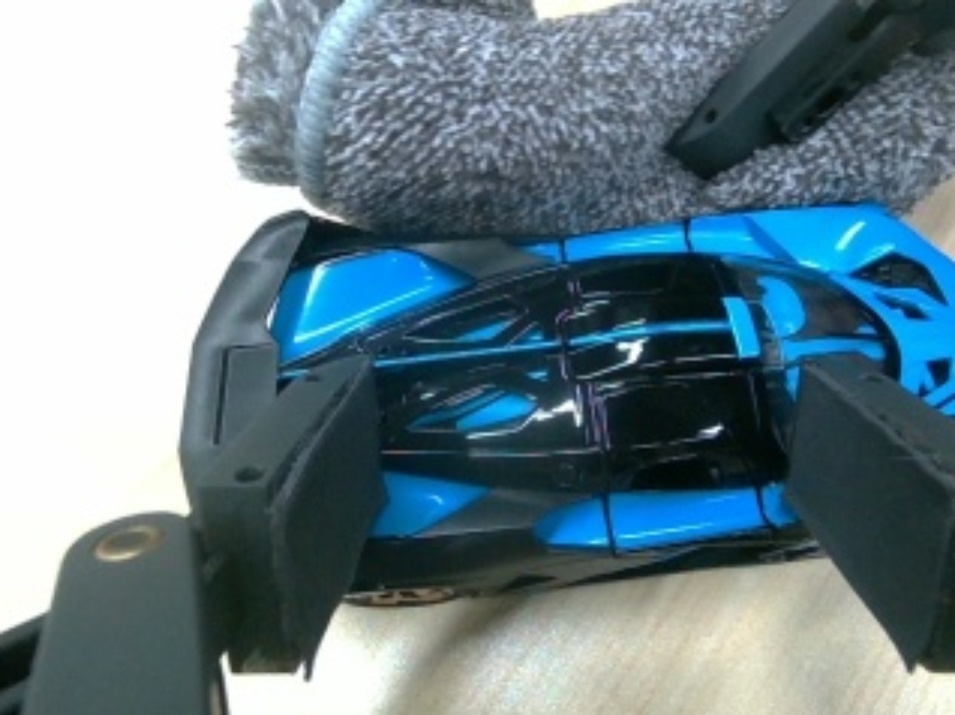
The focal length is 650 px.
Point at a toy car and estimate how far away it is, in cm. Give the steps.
Position in the image: (590, 355)
Edge pixels: (628, 230), (670, 570)
Size in pixels = sqrt((670 - 628)**2 + (570 - 230)**2) = 343 px
Actual size ~ 6.3 cm
Distance from the camera = focal length * actual size / size in pixels = 650 * 6.3 / 343 = 11.9 cm
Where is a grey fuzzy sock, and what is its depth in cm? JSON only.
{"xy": [448, 115], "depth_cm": 11.5}
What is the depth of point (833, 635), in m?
0.117
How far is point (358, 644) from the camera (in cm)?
11.6
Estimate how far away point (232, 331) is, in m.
0.105
